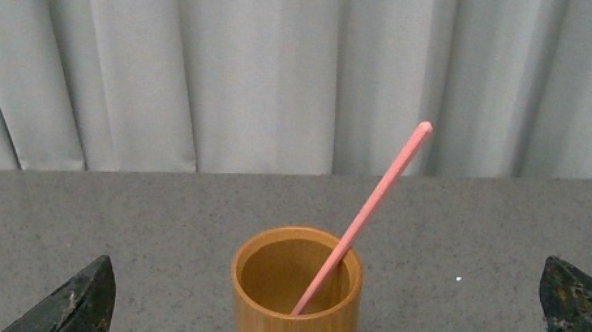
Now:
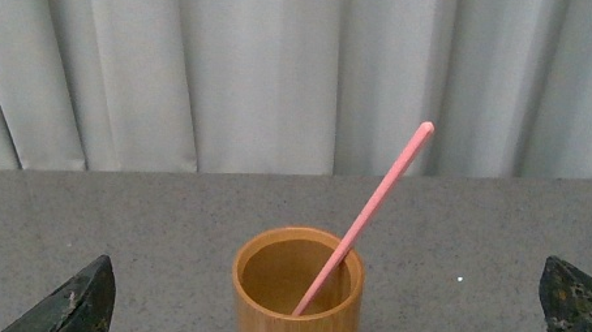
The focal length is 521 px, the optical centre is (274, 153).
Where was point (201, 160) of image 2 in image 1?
[200, 160]
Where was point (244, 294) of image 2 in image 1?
[243, 294]
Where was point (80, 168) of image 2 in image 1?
[79, 168]
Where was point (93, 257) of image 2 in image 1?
[92, 257]
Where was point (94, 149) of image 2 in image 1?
[93, 149]
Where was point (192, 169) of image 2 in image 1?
[191, 169]
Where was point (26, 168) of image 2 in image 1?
[25, 168]
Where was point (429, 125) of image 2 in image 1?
[427, 125]
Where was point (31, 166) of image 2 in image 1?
[31, 166]
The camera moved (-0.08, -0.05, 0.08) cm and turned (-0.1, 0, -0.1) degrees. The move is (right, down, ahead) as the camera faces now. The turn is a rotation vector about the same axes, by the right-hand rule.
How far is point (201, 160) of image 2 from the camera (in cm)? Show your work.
Match in image 1: (200, 160)
Lens distortion: small
With the camera's turn undone = (200, 160) rotated by (0.1, 0, 0.1) degrees = (200, 159)
Parallax in x = 200 − 201 = -1 px, too small to triangulate
Depth by eye ≈ 66.8 cm
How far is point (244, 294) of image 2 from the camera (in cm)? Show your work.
Match in image 1: (243, 294)
Lens distortion: small
With the camera's turn undone = (243, 294) rotated by (0.1, 0, 0.1) degrees = (243, 293)
Parallax in x = 243 − 244 = -1 px, too small to triangulate
Depth by eye ≈ 30.5 cm
